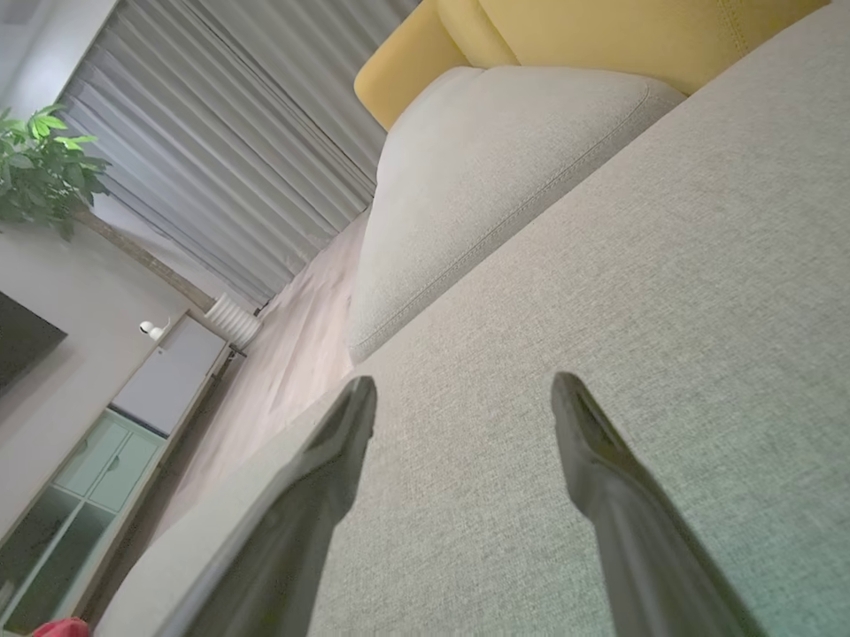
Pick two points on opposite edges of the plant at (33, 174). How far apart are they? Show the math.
Physical size ≈ 71.7 cm
Edge pixels: (28, 223), (41, 108)
Size in pixels = √((41 - 28)² + (223 - 108)²) = 116 px
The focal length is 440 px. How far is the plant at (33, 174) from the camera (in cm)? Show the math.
Distance = focal length · physical size / size in pixels = 440 · 71.7 / 116 = 272.0 cm
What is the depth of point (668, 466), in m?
0.155
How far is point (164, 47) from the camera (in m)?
2.934
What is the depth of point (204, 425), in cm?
258.7
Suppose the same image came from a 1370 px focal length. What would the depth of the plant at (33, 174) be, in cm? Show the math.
Distance = focal length · physical size / size in pixels = 1370 · 71.7 / 116 = 846.8 cm
